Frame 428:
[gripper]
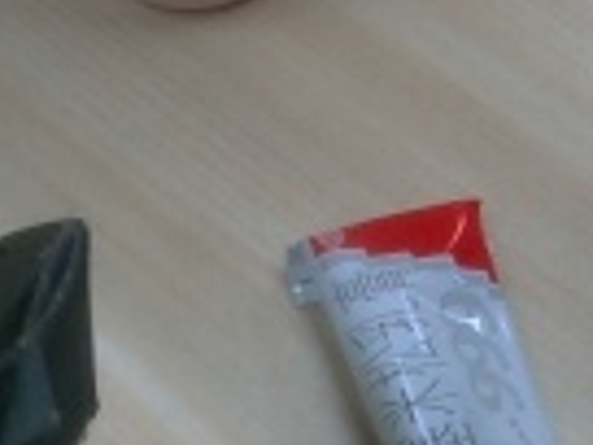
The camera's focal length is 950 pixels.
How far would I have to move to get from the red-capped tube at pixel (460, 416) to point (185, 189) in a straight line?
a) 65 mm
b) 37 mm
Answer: a)
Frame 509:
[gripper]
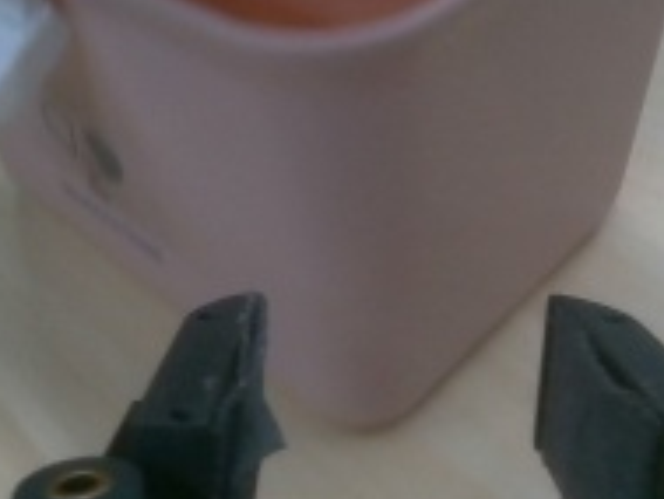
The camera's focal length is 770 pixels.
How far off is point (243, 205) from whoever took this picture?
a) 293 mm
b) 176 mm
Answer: b)
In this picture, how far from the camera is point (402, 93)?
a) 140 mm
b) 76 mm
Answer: a)
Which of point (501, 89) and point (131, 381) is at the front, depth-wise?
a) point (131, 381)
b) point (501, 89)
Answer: b)
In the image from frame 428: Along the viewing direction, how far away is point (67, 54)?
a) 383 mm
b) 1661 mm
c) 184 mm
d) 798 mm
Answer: c)
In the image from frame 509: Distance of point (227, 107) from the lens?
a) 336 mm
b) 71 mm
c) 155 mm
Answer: c)
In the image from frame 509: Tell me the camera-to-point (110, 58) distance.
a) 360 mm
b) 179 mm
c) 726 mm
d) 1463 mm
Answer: b)
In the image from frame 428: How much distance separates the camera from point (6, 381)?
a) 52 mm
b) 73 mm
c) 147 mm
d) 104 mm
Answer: b)
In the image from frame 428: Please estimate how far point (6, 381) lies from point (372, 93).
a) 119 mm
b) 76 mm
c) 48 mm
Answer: a)
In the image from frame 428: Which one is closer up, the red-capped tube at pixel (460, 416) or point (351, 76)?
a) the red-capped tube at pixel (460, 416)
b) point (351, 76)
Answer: a)
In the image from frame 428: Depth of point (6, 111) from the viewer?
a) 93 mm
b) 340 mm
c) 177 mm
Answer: c)
